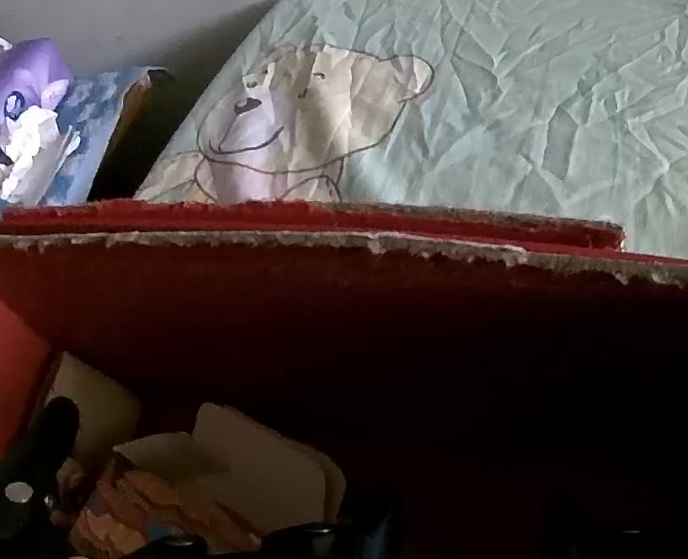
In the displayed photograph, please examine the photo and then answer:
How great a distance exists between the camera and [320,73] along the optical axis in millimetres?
396

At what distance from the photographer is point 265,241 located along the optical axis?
0.139m

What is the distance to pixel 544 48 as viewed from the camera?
0.361 meters

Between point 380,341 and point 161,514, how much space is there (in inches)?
3.99

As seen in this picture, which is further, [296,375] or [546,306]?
[296,375]

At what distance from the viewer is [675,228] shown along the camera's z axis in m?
0.258

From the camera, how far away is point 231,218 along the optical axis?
0.481 feet

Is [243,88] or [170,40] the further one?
[170,40]

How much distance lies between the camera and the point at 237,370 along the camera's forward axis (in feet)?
0.694

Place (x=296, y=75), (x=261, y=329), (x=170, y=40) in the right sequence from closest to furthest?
1. (x=261, y=329)
2. (x=296, y=75)
3. (x=170, y=40)

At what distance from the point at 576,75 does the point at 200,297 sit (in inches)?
10.65

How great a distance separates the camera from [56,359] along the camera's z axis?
0.255 metres

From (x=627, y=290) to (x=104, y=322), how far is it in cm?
17.3

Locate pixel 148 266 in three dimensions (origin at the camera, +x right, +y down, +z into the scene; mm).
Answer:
(-53, -4, 165)

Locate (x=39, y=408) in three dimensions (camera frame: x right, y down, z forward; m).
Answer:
(-0.132, 0.050, 0.240)

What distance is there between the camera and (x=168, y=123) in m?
0.557

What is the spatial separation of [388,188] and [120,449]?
0.600 feet

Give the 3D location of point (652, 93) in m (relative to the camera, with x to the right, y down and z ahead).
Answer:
(0.168, -0.110, 0.314)

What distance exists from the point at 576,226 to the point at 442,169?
20.6cm

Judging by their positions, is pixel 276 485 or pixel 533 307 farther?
pixel 276 485

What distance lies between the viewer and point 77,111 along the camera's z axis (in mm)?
506

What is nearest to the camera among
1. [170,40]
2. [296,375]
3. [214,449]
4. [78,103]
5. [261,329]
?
[261,329]

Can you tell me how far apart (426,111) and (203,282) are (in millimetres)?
225
